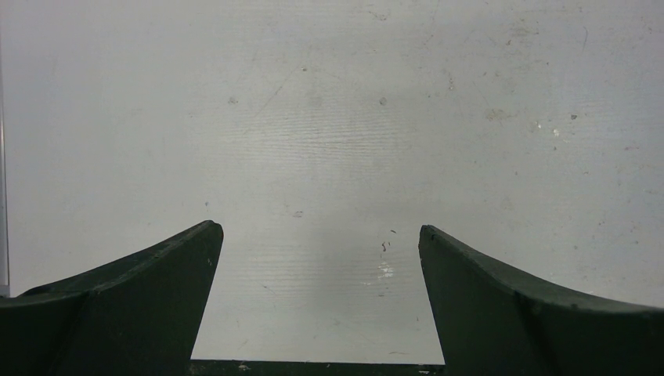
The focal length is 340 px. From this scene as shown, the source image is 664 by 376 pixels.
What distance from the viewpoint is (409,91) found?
0.302 metres

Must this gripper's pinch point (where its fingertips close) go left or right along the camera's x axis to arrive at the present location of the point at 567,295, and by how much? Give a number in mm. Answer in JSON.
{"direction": "right", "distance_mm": 58}

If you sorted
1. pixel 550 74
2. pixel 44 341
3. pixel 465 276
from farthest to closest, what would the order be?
1. pixel 550 74
2. pixel 465 276
3. pixel 44 341

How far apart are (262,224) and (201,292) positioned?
0.610ft

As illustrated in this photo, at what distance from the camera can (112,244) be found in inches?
12.73

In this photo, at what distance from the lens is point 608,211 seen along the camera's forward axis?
29.4cm

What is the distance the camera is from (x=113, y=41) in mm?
318

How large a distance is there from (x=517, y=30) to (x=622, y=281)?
23.9cm

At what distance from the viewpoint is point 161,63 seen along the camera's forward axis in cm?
31.6

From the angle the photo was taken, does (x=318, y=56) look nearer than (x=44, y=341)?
No

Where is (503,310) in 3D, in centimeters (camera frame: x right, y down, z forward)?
(3.9, 2.7, 7.6)

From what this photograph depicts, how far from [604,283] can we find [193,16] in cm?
44.4

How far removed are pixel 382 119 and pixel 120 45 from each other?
0.842ft

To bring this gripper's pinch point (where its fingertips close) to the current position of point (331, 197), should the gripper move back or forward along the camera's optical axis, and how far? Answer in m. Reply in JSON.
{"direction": "forward", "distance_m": 0.160}

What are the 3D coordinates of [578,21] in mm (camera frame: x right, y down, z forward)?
(216, -149, 292)

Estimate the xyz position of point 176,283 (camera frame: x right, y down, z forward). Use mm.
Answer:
(-49, 29, 108)

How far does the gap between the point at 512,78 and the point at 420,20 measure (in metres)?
0.096

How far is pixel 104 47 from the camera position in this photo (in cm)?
31.8

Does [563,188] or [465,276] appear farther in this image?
[563,188]

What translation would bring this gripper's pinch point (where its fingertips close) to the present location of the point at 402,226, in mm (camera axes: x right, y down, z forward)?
(70, 14, 157)

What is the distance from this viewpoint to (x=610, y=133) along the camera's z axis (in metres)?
0.292

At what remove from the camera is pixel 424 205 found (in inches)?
11.97

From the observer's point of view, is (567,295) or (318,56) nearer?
(567,295)

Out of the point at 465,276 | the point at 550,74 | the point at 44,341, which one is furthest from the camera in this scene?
the point at 550,74

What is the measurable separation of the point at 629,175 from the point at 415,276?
0.206m

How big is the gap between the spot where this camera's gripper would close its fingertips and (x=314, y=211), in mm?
161

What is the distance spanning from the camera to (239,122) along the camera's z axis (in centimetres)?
31.3
